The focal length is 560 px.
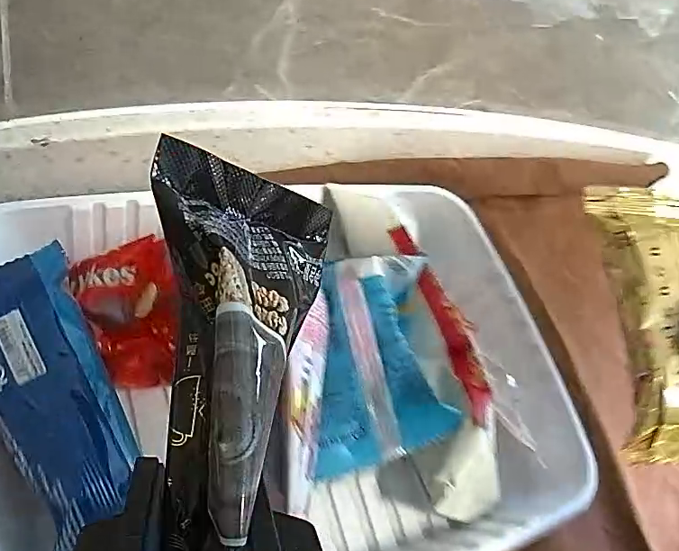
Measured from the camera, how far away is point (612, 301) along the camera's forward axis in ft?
1.301

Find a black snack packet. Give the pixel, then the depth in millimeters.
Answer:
(227,333), 95 millimeters

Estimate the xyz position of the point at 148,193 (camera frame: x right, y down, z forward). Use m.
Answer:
(-0.088, -0.040, 0.247)

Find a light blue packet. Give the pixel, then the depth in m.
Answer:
[362,378], 0.223 m

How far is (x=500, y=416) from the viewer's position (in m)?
0.286

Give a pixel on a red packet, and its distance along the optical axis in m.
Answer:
(128, 320), 0.187 m

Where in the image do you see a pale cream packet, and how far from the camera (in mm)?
[461, 477], 220 mm

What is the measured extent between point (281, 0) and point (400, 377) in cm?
16.8

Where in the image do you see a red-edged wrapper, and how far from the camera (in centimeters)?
[457,333], 25.5 centimeters

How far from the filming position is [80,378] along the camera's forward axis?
165mm

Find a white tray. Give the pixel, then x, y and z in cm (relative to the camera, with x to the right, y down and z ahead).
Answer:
[547,405], at (11.4, 6.5, 27.9)

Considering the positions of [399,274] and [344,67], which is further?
[344,67]

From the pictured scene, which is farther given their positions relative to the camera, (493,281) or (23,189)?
(493,281)

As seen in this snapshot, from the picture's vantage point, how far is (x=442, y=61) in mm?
302

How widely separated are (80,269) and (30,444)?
68 mm

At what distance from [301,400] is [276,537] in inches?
4.13

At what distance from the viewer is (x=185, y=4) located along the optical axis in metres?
0.206

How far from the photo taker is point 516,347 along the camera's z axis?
0.974 ft

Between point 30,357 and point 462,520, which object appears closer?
point 30,357

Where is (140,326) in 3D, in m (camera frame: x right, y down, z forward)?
(-0.070, 0.018, 0.187)

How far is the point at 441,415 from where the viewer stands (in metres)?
0.227

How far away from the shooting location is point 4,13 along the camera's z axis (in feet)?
0.544

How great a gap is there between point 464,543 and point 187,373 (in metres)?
0.168
